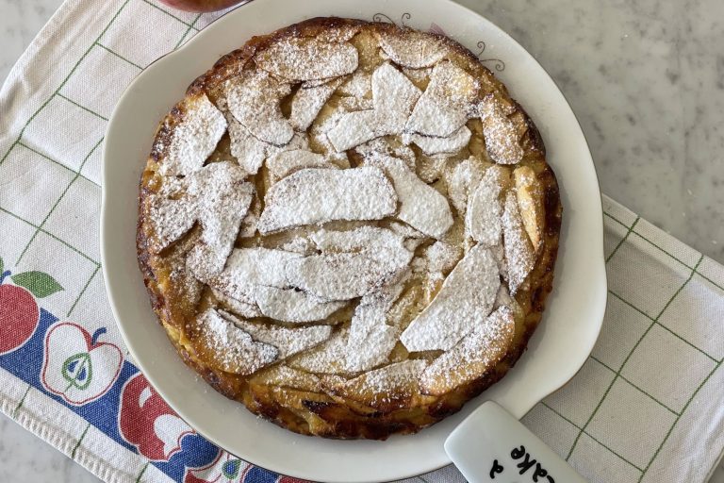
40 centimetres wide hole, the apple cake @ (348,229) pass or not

Yes

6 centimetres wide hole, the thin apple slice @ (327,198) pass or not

Yes

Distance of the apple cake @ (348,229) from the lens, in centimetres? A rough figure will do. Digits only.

59

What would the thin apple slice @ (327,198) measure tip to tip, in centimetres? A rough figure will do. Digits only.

7

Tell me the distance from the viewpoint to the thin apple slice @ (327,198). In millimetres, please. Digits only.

579

